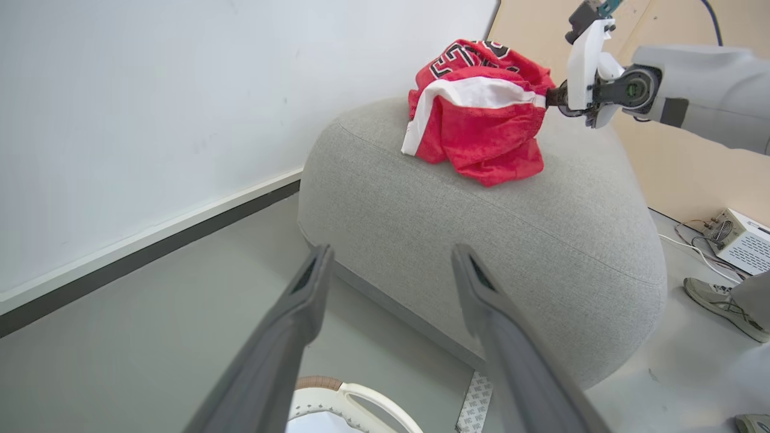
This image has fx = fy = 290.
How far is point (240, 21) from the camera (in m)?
0.470
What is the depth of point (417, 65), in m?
1.055
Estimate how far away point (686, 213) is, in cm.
130.8
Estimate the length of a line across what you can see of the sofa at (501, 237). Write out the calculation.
True span ≈ 53.6 cm
Edges: (298, 201), (665, 266)
Span in pixels = √((665 − 298)² + (266 − 201)²) = 373 px
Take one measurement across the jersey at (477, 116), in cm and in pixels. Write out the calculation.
True span ≈ 18.4 cm
Edges: (469, 177), (487, 42)
Span in pixels = √((487 − 469)² + (177 − 42)²) = 136 px
